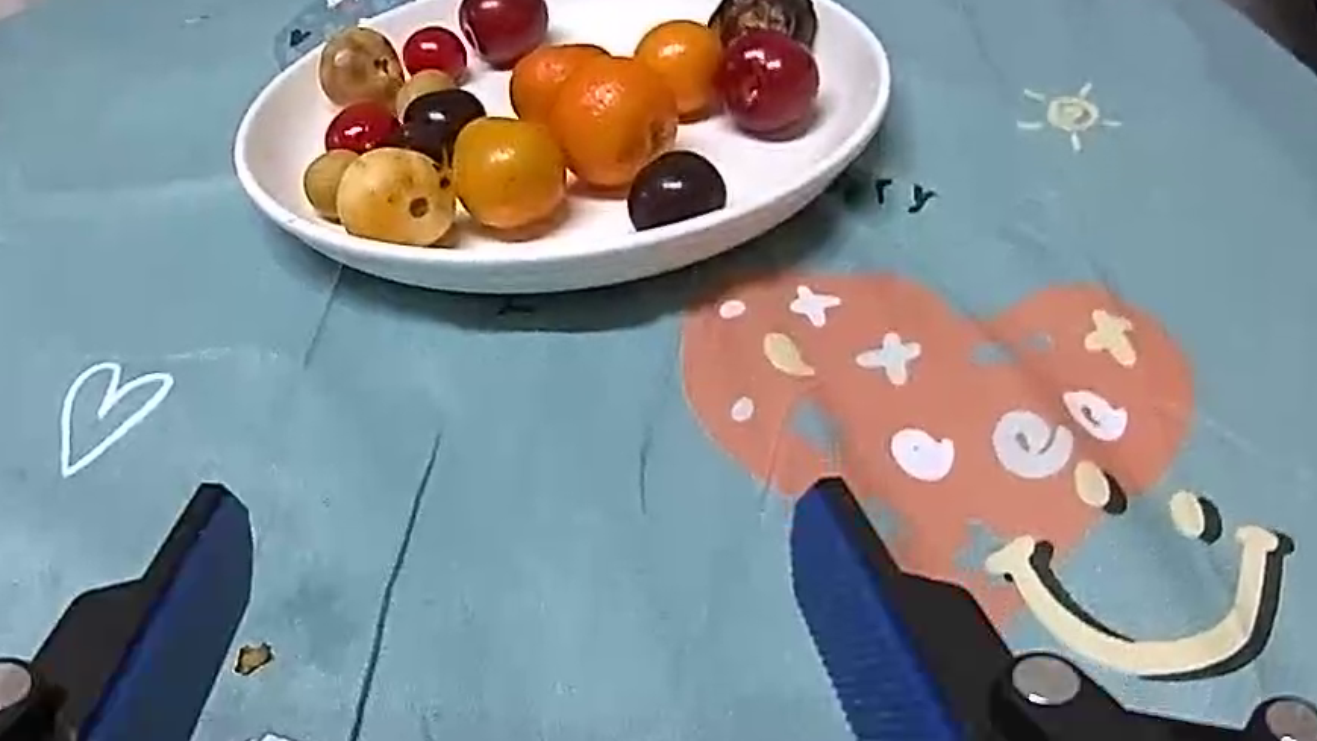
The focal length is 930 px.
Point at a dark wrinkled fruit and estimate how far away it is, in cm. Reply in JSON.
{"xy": [678, 187], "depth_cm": 28.6}
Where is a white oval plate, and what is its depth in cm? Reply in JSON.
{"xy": [594, 2], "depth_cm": 45.0}
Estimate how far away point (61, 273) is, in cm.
35.4
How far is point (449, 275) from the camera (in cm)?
27.3
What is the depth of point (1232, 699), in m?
0.135
